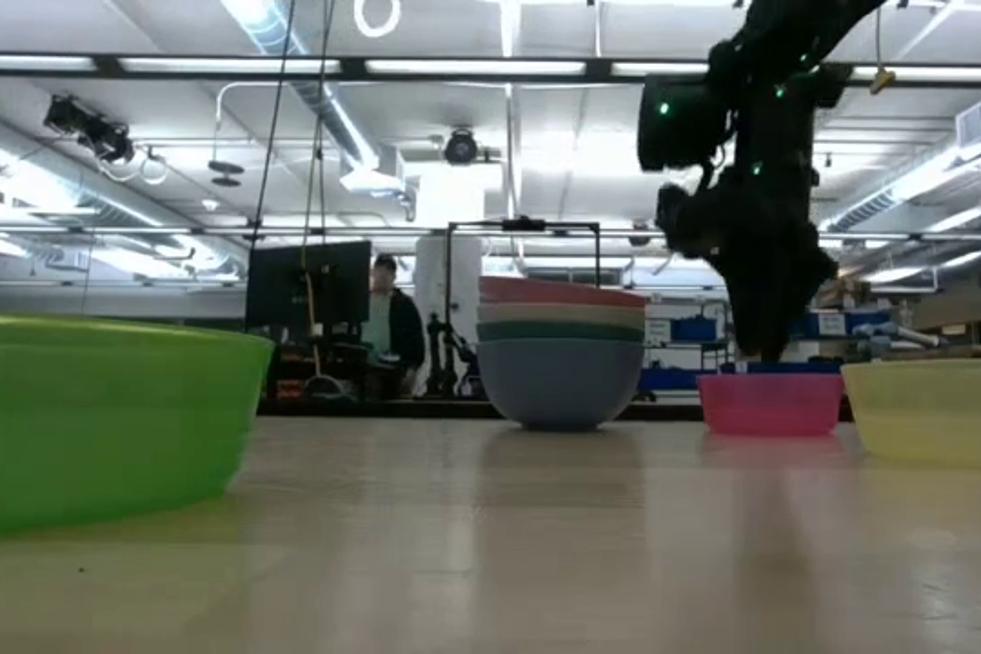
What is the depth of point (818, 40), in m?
0.441
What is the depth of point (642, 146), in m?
0.470
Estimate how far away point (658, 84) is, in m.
0.477
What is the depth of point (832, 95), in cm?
44.5
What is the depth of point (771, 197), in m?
0.425
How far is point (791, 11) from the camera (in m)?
0.422
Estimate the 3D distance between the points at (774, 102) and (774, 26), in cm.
5.3
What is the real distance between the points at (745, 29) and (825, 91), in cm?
7.6
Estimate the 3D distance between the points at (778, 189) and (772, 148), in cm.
3.2
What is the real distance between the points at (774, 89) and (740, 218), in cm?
13.5
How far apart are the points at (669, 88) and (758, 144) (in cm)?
8.4
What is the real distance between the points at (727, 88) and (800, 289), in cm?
16.5
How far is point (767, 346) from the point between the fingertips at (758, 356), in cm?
1.9
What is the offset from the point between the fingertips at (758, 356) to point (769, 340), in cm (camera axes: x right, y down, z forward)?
1.3, -1.2, 1.3
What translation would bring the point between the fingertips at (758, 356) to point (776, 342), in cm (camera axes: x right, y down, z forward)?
1.7, -1.1, 0.9
